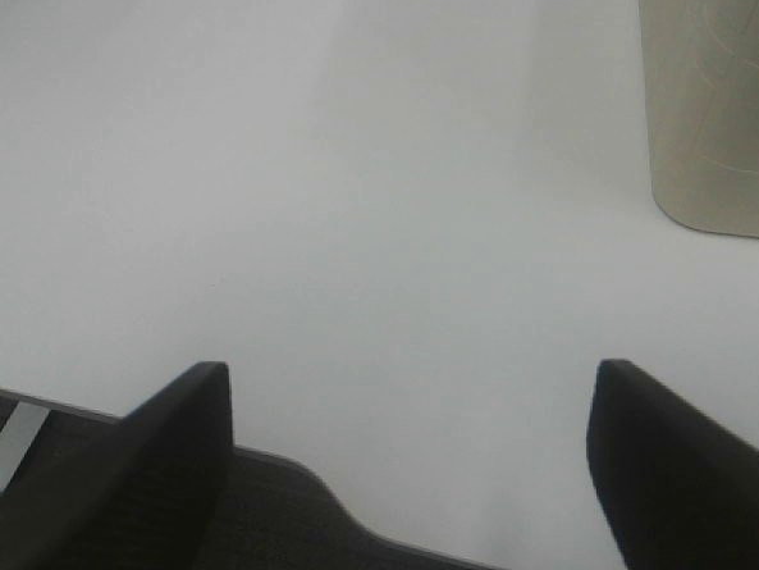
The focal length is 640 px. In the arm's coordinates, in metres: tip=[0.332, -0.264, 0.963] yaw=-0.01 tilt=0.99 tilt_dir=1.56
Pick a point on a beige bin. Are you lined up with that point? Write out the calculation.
Beige bin: pixel (730, 97)
Spot straight below the gripper: below the image
Error right in the image: about 0.166 m
Error up in the image: about 0.202 m
Image right, in the arm's axes = (cos(yaw), sin(yaw)) = (cos(-0.01), sin(-0.01)) = (1.000, -0.010)
Image up, in the arm's axes = (-sin(yaw), cos(yaw)) = (0.010, 1.000)
Move = error right * image right + error up * image up = 0.166 * (1.000, -0.010) + 0.202 * (0.010, 1.000) = (0.168, 0.200) m
Target = tip + move = (0.332, -0.264) + (0.168, 0.200) = (0.500, -0.064) m
Distance to move = sqrt(0.168^2 + 0.200^2) = 0.261 m
Lined up (within 0.02 m)? 0.261 >= 0.02, so no
